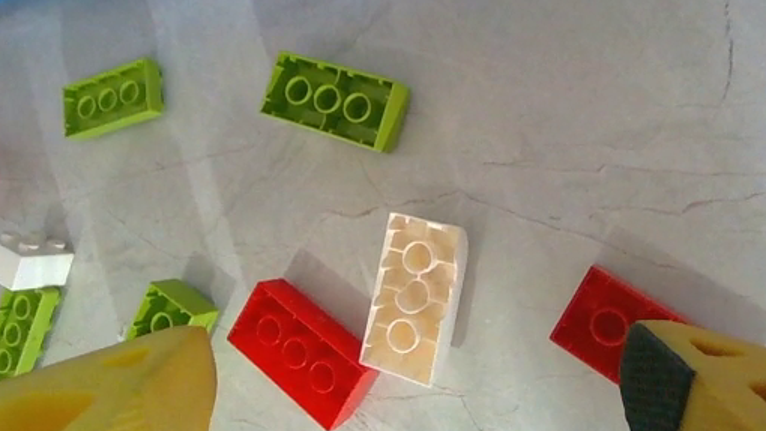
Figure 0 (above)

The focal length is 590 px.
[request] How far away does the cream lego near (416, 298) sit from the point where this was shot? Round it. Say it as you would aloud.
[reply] twenty-four centimetres
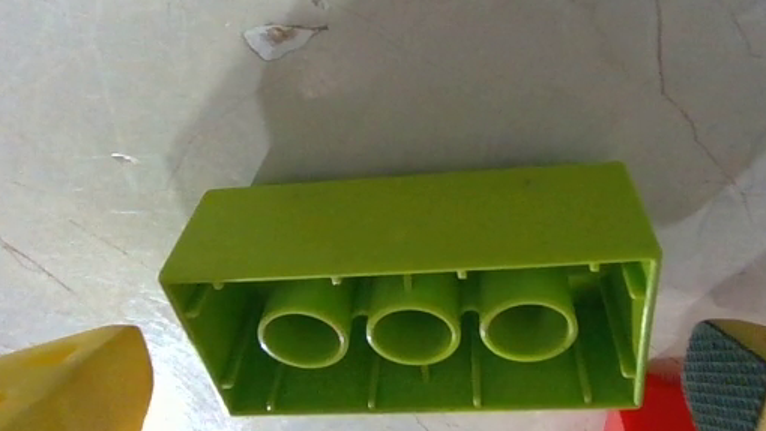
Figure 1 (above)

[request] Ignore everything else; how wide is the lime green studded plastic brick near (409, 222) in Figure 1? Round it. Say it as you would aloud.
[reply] four centimetres
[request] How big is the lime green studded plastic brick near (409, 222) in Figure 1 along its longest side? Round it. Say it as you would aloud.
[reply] six centimetres
